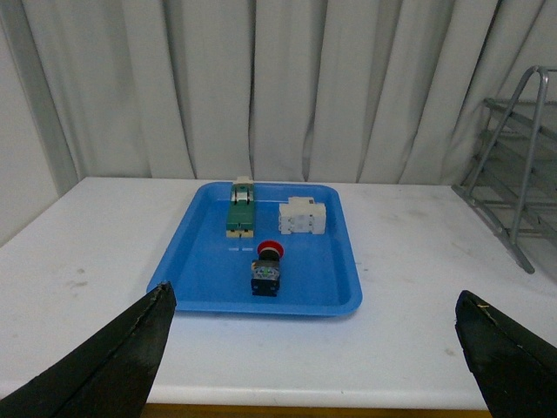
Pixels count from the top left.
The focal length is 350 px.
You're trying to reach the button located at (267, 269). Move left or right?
left
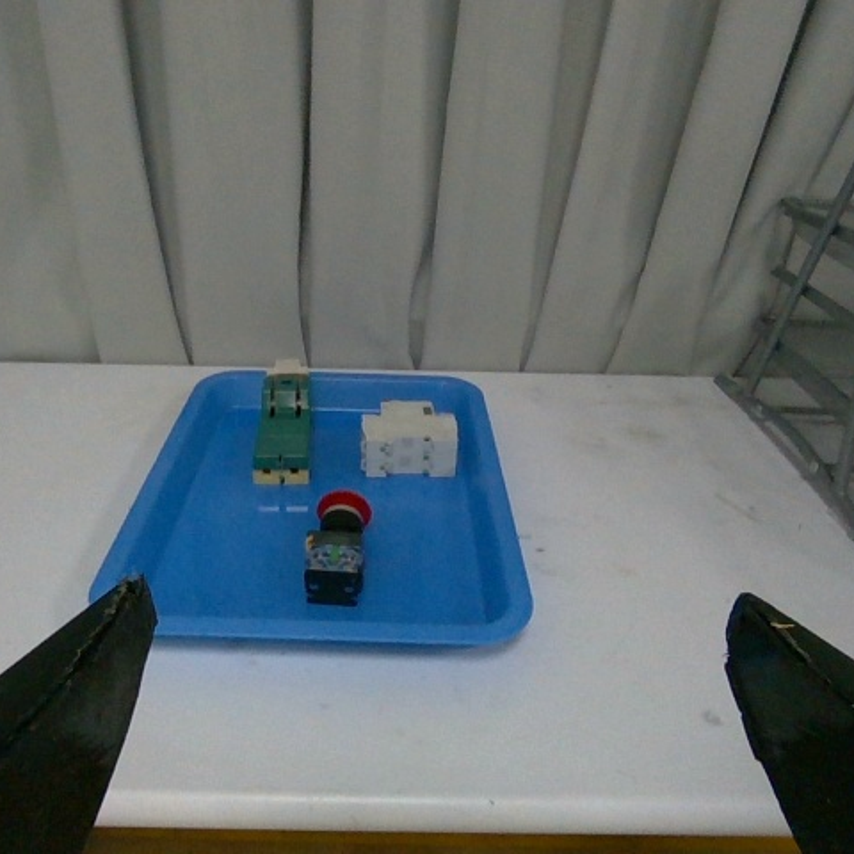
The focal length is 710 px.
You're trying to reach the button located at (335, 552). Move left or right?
left
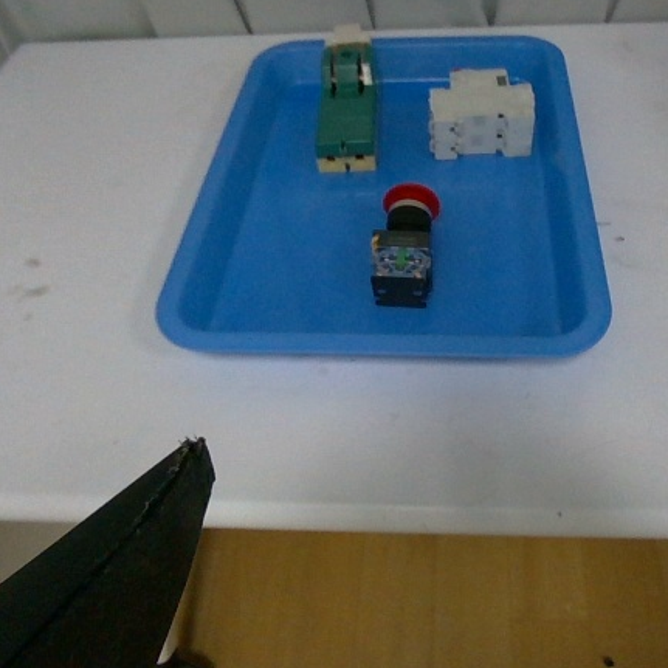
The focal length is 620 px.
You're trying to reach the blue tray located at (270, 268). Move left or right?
left
